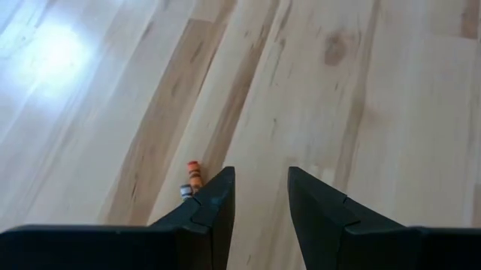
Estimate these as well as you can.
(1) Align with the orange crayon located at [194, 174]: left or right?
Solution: left
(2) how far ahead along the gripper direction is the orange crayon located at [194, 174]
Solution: ~0.083 meters
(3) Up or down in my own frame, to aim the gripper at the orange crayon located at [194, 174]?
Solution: down
